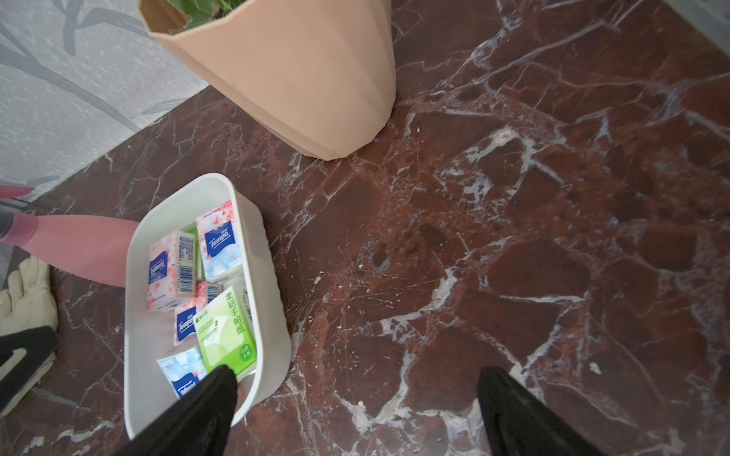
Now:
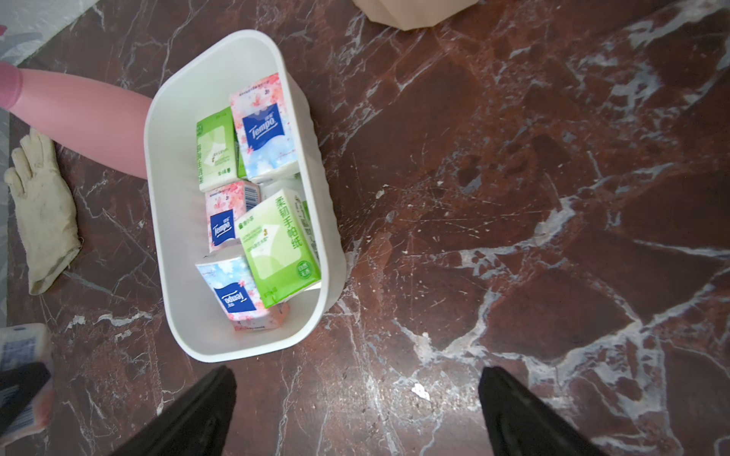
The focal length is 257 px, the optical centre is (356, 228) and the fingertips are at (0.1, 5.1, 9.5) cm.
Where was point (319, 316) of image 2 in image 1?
[256, 393]
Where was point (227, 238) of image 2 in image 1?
[190, 332]
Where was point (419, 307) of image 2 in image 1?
[354, 376]
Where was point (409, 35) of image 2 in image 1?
[331, 163]
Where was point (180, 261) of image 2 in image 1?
[145, 359]
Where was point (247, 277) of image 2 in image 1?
[200, 366]
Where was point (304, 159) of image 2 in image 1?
[246, 261]
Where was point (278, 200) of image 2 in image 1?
[227, 295]
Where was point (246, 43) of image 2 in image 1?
[210, 181]
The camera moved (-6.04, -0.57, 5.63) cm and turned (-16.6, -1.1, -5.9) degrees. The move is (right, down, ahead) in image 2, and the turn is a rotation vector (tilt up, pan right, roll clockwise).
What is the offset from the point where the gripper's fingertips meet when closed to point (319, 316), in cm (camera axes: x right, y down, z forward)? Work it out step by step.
In image 1: (256, 393)
Lens distortion: small
Without the rotation = (256, 393) rotated by (16.6, 1.1, 5.9) degrees = (262, 293)
Disparity in x = 262 - 319 = -57 px
Pixels from centre = 262 - 356 = -94 px
Depth = (focal length * move right - pixels from centre * move ahead) / disparity = (257 * (-6.04) - (-94) * 5.63) / (-57) = (-1552.28 - (-529.22)) / (-57) = -1023.06 / (-57) = 17.9 cm
Right of the camera ≈ -2.6 cm
Down from the camera ≈ 5.7 cm
Offset = (right, down, depth) - fingertips = (-2.6, 5.7, 17.9) - (0.1, 5.1, 9.5) = (-2.7, 0.6, 8.4) cm
Is that point where the fingertips would close? no
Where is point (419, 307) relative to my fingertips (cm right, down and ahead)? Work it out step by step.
In image 1: (354, 376)
Lens distortion: small
Without the rotation = (354, 376) rotated by (16.6, 1.1, 5.9) degrees = (349, 288)
Disparity in x = 349 - 419 = -70 px
Pixels from centre = 349 - 356 = -7 px
Depth = (focal length * move right - pixels from centre * move ahead) / disparity = (257 * (-6.04) - (-7) * 5.63) / (-70) = (-1552.28 - (-39.41)) / (-70) = -1512.87 / (-70) = 21.6 cm
Right of the camera ≈ 5.4 cm
Down from the camera ≈ 6.2 cm
Offset = (right, down, depth) - fingertips = (5.4, 6.2, 21.6) - (0.1, 5.1, 9.5) = (5.3, 1.1, 12.1) cm
Is that point where the fingertips would close? no
